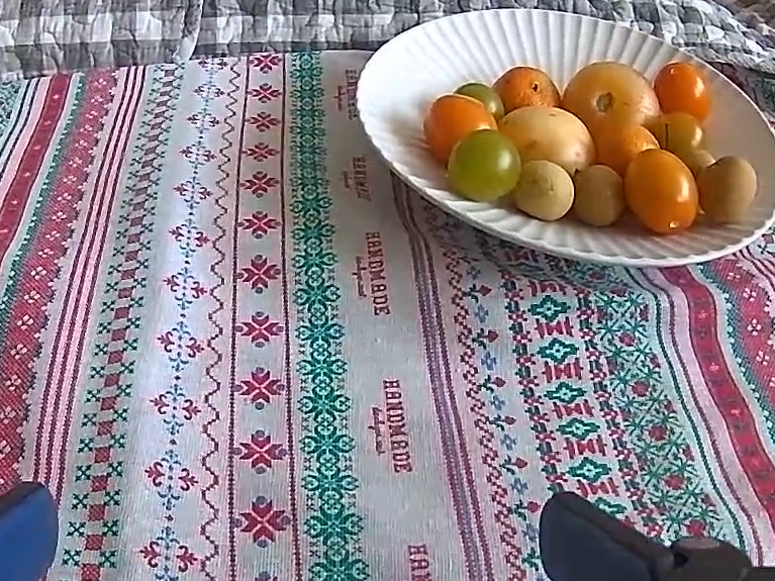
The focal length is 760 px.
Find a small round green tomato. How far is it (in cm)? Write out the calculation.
Pixel: (486, 165)
Opposite edges: (485, 130), (485, 201)
Span in the image = 201 - 130 = 71 px
True span ≈ 2.9 cm
Distance = focal length × true span / span in the image = 760 × 2.9 / 71 = 31.0 cm
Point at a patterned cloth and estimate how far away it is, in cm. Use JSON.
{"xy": [301, 411], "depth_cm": 27.7}
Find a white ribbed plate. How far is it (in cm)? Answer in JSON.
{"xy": [442, 56], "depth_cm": 38.5}
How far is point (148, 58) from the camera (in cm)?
43.1
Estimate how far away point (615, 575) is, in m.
0.11
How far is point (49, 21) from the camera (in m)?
0.42
